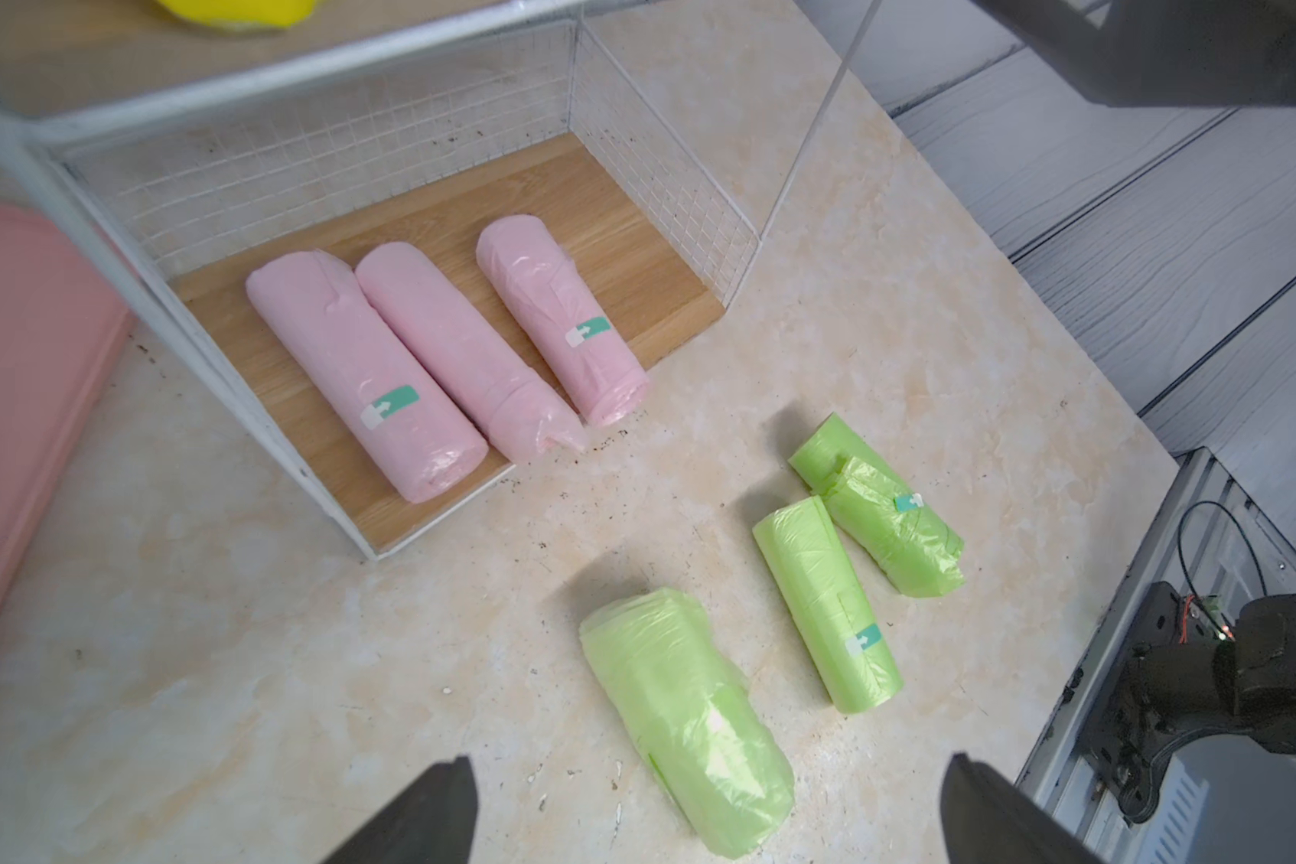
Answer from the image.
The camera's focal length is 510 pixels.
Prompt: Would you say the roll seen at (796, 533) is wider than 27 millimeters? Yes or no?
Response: Yes

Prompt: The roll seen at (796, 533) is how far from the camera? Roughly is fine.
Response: Approximately 33 centimeters

